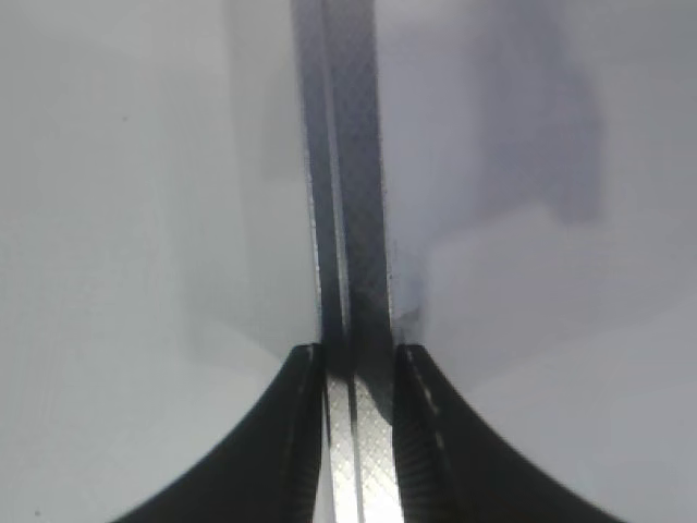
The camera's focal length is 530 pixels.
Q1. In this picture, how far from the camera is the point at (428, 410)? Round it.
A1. 9 centimetres

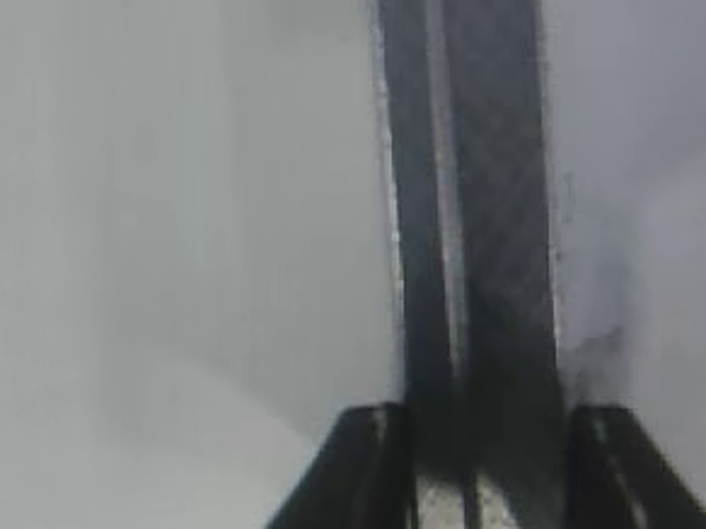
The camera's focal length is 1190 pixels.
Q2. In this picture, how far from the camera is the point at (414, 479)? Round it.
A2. 12 centimetres

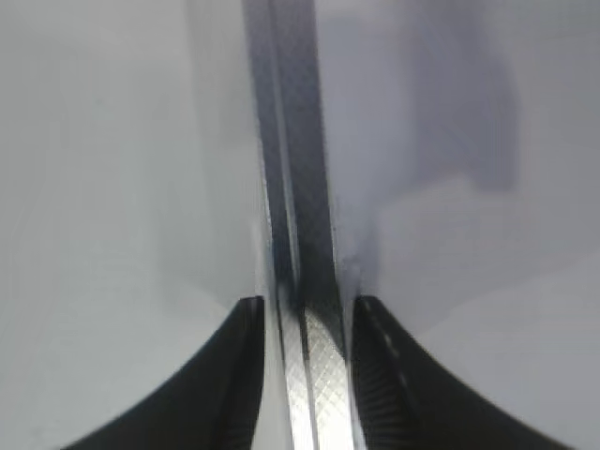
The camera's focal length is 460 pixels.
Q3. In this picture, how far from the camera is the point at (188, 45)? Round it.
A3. 11 centimetres

